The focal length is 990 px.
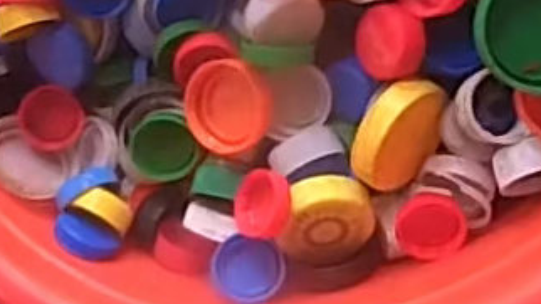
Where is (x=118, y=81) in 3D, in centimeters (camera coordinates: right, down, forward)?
(-7.1, -3.3, 45.9)

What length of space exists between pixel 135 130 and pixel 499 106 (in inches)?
6.20

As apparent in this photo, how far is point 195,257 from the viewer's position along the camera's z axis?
455 mm

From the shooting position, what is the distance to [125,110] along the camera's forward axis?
0.442m

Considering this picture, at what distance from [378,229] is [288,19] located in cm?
10.2

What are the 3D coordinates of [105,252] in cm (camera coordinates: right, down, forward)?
(-7.5, 4.6, 44.2)

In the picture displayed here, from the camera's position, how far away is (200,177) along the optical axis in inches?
17.33

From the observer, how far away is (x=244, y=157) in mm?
437

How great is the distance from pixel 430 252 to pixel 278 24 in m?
0.119

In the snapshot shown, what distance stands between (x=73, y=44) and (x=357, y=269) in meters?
0.163

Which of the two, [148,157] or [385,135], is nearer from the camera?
[385,135]

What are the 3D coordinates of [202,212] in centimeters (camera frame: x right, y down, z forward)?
(-3.1, 2.8, 44.8)

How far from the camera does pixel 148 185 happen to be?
466 mm

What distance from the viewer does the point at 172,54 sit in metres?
0.436

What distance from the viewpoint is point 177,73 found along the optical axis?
1.420 feet

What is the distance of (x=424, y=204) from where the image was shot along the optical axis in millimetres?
423

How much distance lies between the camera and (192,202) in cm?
45.2

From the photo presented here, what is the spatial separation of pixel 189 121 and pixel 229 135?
19mm

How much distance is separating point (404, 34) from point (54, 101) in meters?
0.166
